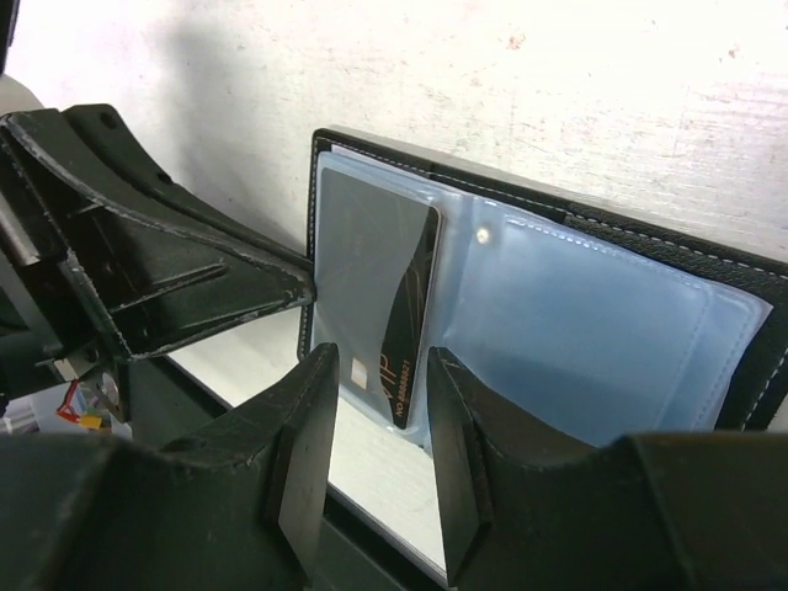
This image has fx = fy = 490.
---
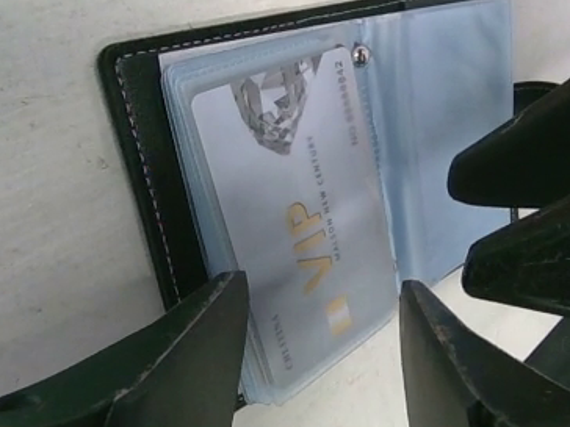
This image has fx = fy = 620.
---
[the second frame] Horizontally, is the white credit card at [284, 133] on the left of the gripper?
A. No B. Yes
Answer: B
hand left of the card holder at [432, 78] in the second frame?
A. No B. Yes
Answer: B
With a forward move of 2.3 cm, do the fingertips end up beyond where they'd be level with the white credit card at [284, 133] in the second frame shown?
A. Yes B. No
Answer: B
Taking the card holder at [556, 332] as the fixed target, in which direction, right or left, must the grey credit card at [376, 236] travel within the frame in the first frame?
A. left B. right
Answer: B
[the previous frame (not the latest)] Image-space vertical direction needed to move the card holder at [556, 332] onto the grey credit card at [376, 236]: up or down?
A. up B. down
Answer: A
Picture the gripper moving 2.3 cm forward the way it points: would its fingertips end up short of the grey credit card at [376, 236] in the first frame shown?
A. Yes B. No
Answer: A
